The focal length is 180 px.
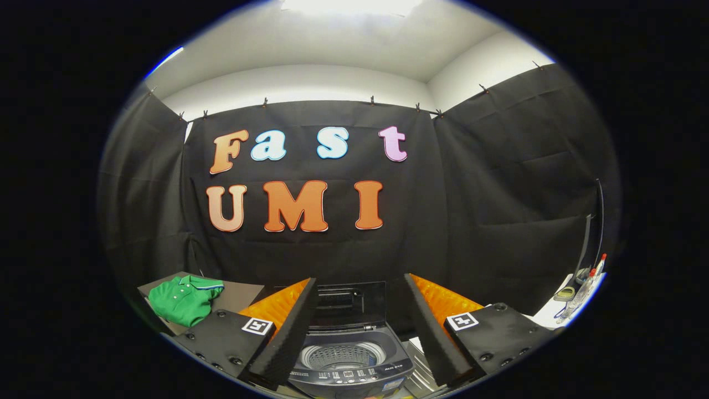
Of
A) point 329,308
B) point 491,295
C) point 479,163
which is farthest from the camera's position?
point 479,163

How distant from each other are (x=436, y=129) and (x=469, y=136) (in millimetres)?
338

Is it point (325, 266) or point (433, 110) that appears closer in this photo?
point (325, 266)

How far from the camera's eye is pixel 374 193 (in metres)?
1.080

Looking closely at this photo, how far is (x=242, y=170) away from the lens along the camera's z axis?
3.214 feet

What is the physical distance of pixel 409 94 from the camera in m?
1.854

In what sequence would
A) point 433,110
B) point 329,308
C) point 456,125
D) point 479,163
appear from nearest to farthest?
point 329,308
point 479,163
point 456,125
point 433,110

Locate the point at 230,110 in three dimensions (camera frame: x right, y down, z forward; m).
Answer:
(-1.105, -0.948, 1.024)

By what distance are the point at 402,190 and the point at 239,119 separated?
138.5 centimetres

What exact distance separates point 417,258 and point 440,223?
0.295 metres

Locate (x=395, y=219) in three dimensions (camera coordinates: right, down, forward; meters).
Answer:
(0.214, 0.084, 1.077)

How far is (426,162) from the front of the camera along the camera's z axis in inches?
45.91

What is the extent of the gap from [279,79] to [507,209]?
221.3 centimetres

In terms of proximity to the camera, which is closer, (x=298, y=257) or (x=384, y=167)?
(x=298, y=257)

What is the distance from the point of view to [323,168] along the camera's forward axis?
1060 mm

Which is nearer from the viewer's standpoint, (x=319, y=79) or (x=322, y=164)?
(x=322, y=164)

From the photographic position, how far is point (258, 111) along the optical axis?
1.065 metres

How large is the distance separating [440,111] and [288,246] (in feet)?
5.566

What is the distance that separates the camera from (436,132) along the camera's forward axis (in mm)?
1256

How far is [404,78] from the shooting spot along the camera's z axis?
1919 mm

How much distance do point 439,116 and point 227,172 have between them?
1.697 metres

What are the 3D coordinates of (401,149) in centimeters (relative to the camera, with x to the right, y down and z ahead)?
(28.4, -44.8, 116.6)

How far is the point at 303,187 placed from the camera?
1.023 meters
